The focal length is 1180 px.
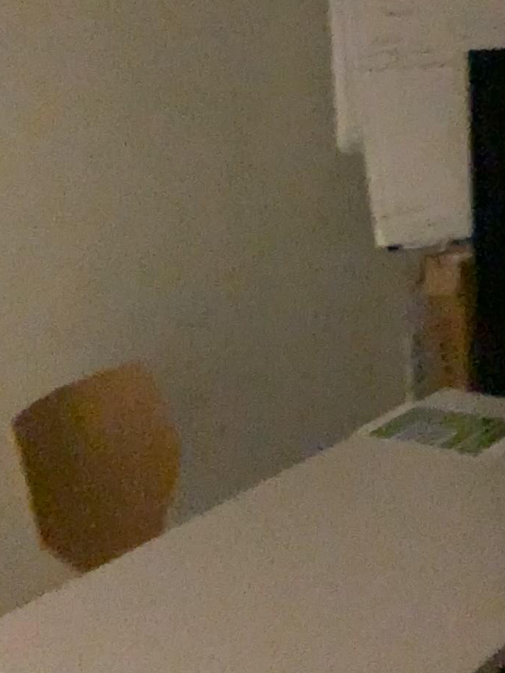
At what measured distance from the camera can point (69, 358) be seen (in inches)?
111

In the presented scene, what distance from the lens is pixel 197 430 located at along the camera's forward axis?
10.6ft

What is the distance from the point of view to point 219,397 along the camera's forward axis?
329 cm

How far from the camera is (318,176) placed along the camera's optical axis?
11.5 ft

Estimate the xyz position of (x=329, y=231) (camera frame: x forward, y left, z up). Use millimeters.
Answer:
(3591, -234, 319)

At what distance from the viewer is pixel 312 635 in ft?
4.93

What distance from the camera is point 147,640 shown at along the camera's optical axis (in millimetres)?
1529

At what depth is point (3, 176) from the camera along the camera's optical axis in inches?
102

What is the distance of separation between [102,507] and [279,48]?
5.14 ft

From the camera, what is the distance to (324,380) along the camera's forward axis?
3.64 meters

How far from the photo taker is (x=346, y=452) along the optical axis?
7.01 ft

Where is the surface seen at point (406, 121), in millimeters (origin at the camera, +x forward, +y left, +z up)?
(3089, -409, 570)

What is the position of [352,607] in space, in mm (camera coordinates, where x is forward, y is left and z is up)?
(1564, -128, -344)
